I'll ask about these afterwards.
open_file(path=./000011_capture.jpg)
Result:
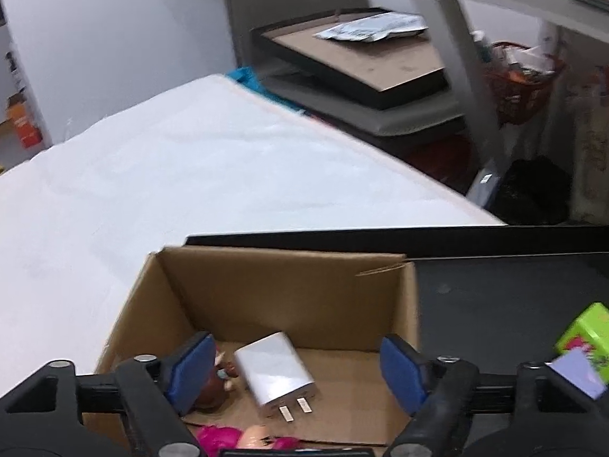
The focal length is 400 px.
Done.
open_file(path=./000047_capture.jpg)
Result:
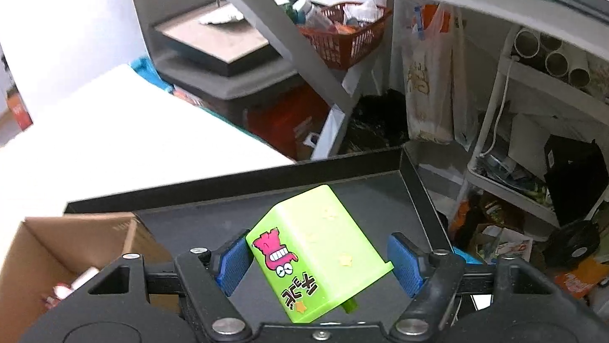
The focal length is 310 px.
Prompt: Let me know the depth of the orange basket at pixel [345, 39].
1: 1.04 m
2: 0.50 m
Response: 2

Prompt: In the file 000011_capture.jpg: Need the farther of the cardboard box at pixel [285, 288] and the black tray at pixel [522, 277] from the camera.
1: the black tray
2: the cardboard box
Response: 1

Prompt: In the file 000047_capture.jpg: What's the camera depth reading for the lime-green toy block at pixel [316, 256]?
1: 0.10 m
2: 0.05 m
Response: 1

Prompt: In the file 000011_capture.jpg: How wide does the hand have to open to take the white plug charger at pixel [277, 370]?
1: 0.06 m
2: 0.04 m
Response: 2

